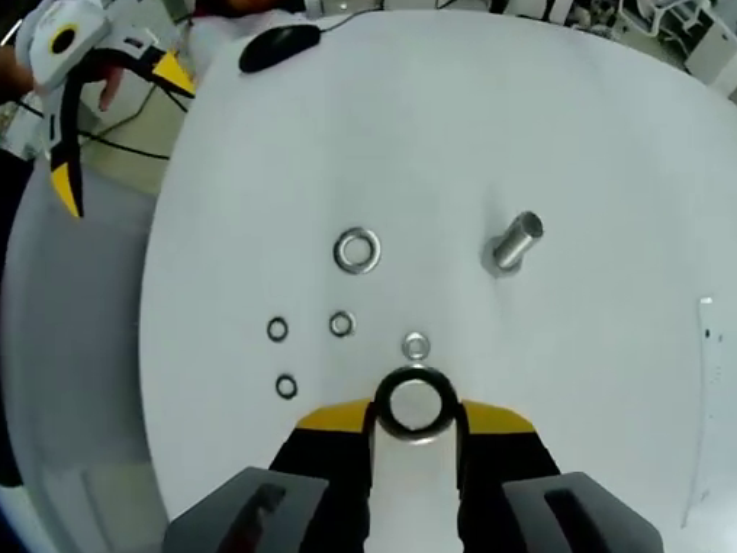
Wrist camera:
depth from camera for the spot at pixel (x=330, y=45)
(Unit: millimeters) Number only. 303
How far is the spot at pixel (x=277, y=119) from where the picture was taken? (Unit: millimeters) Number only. 277
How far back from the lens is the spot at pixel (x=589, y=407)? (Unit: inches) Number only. 7.1
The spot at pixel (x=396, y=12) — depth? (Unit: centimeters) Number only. 31.3
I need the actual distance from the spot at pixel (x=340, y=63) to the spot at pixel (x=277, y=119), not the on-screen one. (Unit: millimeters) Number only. 103
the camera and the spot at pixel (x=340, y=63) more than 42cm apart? No
